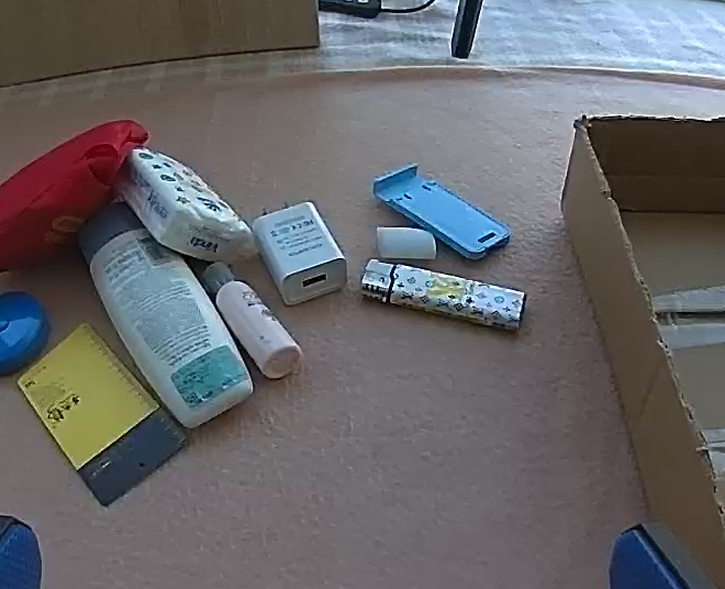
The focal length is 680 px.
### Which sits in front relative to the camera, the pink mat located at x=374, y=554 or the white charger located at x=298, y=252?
The nearer one is the pink mat.

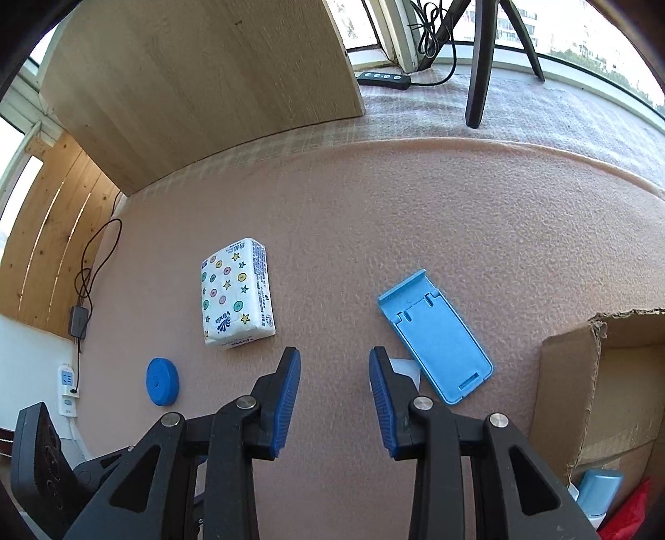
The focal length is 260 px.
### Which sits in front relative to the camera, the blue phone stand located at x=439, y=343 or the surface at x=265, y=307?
The nearer one is the blue phone stand located at x=439, y=343.

